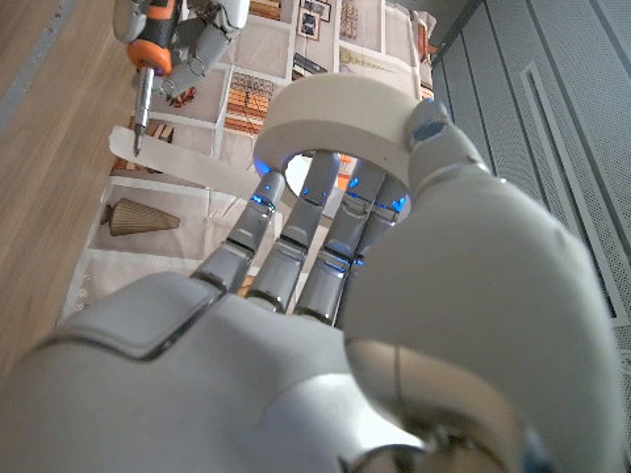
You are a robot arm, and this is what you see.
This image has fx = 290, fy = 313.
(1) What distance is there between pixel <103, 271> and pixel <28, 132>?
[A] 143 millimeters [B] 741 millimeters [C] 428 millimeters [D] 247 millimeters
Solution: D
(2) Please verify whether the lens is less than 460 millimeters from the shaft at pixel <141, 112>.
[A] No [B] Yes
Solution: B
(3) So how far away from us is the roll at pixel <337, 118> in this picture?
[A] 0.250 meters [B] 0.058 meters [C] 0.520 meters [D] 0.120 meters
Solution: D
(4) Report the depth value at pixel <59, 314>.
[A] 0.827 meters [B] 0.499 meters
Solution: B
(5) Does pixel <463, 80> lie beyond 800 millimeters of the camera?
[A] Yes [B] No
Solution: A
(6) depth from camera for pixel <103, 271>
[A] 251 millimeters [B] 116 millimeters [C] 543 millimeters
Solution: C
